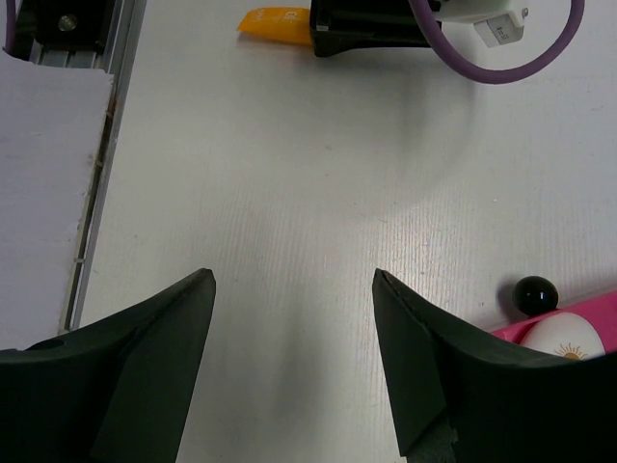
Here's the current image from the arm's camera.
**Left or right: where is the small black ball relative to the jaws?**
right

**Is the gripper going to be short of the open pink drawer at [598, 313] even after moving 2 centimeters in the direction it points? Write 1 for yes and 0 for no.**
1

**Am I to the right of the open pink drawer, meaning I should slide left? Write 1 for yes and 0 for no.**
0

